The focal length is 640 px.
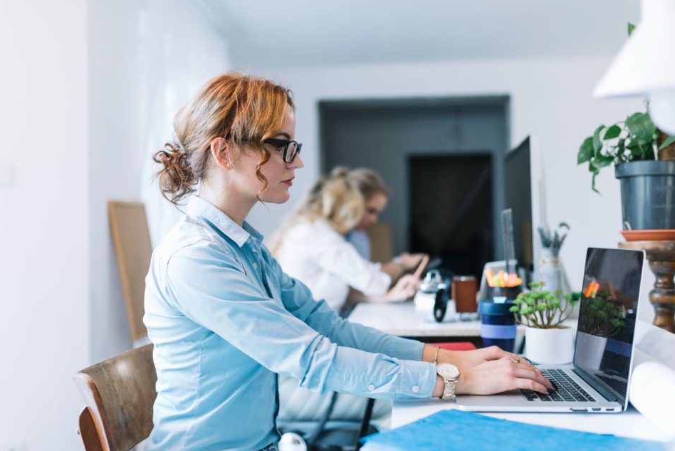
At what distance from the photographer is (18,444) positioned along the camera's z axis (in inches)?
89.3

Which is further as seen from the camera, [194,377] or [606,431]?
[194,377]

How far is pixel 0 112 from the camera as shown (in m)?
2.23

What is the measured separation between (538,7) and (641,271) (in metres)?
3.68

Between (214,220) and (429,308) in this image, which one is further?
(429,308)

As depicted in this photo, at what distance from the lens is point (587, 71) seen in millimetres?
5856

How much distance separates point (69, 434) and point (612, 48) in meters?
5.20

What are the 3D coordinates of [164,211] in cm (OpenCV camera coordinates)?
(-96, -7, 354)

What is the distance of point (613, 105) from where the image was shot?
577 cm

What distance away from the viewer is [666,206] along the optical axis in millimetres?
1435

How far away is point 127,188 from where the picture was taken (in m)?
2.91

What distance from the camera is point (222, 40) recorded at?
511cm

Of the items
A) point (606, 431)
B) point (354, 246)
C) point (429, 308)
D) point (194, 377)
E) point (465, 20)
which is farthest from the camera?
point (465, 20)

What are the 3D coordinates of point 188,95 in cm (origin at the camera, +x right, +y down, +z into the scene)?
(-97, -84, 414)

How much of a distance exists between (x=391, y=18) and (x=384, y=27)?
0.79ft

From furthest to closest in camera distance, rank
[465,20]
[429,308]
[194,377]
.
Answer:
1. [465,20]
2. [429,308]
3. [194,377]

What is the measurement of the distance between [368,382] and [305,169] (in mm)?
5022

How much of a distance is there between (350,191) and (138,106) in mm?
1134

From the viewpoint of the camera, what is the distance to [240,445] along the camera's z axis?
1.23 metres

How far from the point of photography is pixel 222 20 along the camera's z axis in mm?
4594

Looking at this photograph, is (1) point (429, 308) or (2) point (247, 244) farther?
(1) point (429, 308)

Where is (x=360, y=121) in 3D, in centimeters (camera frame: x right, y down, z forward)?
(29, -131, 806)

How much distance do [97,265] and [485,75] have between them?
4399 mm
